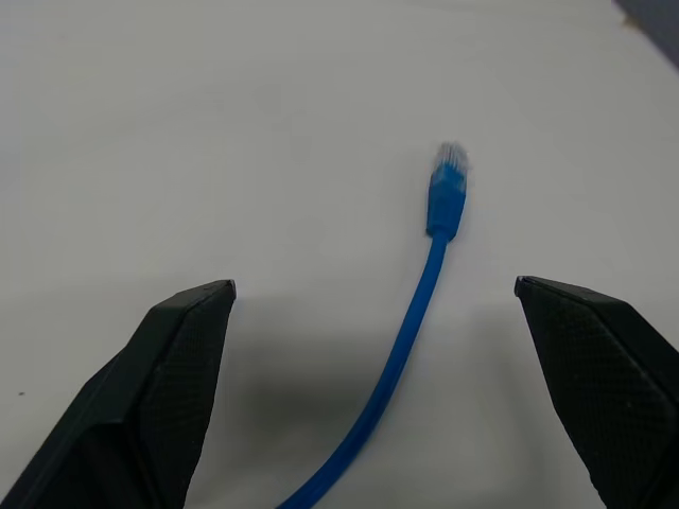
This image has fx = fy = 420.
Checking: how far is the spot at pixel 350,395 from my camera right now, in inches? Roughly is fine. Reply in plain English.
Measured from the camera, the spot at pixel 350,395 is 4in away.

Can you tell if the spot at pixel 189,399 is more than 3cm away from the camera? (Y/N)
Y.

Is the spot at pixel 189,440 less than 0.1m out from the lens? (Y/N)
Y.

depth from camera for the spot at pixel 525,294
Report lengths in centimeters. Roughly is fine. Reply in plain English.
The spot at pixel 525,294 appears at a camera distance of 10cm.

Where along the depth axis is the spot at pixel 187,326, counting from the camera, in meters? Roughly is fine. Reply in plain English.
The depth of the spot at pixel 187,326 is 0.07m.

